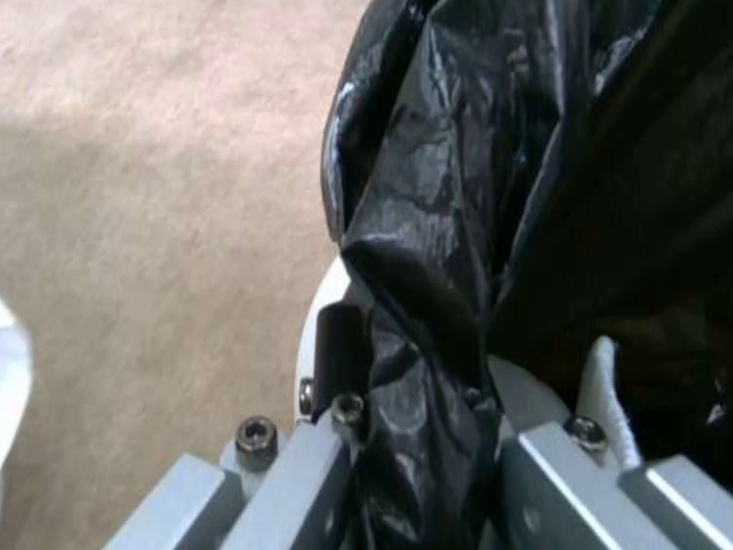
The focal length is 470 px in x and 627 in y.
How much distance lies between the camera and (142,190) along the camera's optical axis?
0.681 metres

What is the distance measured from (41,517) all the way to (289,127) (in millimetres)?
573

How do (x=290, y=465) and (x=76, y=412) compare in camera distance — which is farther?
(x=76, y=412)

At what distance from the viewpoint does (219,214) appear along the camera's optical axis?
2.187 ft

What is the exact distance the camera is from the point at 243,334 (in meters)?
0.544

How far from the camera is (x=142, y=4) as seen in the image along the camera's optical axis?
3.520ft

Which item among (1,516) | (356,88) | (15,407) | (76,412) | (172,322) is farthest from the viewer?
(172,322)

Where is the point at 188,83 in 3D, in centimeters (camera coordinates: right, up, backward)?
(-33.5, 26.9, -87.8)

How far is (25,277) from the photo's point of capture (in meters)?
0.558

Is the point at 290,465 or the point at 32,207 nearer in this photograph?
the point at 290,465

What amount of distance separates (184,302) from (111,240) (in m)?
0.140

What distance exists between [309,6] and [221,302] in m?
0.781

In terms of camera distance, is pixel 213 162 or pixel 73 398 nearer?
pixel 73 398

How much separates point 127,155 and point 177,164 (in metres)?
0.082

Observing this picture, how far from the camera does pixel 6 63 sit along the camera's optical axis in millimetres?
858

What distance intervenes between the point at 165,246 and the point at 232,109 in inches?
11.58

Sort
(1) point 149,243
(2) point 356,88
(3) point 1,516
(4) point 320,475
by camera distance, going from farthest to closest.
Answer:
1. (1) point 149,243
2. (3) point 1,516
3. (2) point 356,88
4. (4) point 320,475

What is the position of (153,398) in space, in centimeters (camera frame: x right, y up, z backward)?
(-22.4, -9.7, -48.2)

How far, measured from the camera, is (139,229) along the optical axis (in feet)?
2.074

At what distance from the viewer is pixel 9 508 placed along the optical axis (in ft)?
1.305

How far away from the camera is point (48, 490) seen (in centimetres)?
41.2

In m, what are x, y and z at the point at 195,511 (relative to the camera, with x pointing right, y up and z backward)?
(-0.032, -0.033, -0.085)

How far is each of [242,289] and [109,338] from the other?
157mm
